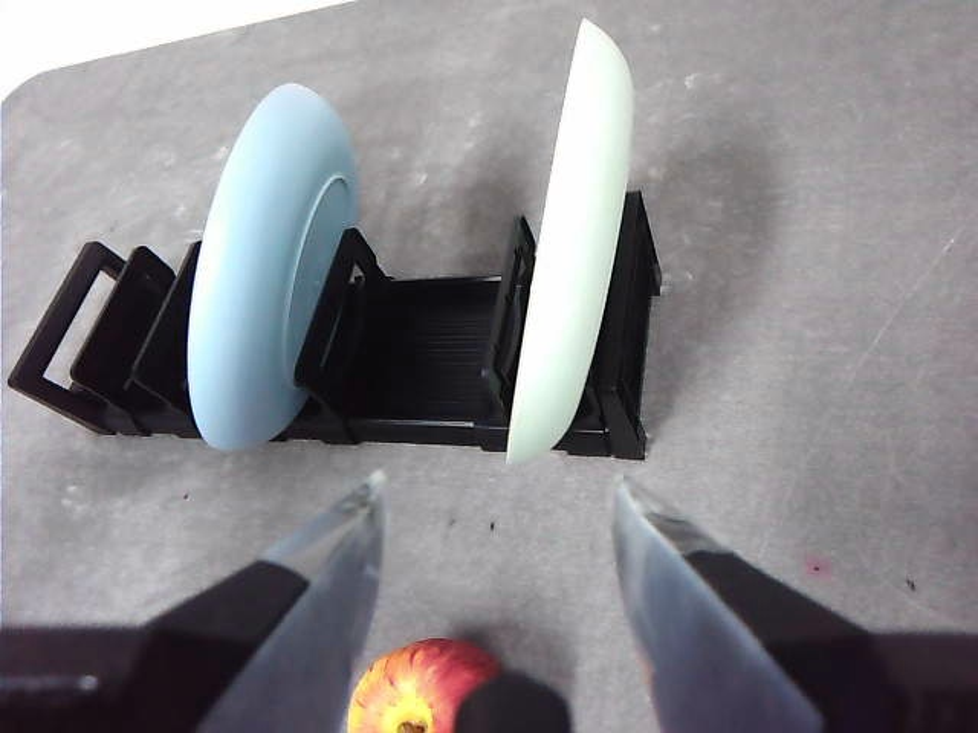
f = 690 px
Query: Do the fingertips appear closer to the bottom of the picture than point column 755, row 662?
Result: No.
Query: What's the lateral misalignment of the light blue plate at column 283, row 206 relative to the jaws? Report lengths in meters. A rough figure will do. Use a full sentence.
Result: To line the gripper up with the light blue plate at column 283, row 206, it needs to move 0.10 m left.
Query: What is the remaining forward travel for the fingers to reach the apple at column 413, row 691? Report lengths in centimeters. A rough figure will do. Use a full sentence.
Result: Along where the gripper points, the separation between its tips and the apple at column 413, row 691 is 10 cm.
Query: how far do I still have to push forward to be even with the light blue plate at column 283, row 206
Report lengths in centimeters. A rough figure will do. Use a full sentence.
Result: Looking down the gripper's axis, the fingertips are behind the light blue plate at column 283, row 206 by 20 cm.
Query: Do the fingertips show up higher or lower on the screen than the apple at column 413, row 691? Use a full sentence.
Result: In the image, the fingertips appear higher than the apple at column 413, row 691.
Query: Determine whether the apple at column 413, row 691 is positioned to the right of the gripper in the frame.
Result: No
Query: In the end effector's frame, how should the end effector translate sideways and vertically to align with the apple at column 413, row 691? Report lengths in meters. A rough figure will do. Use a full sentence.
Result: Aligning the claw with the apple at column 413, row 691 in the gripper's own frame takes 0.04 m left and 0.16 m down.
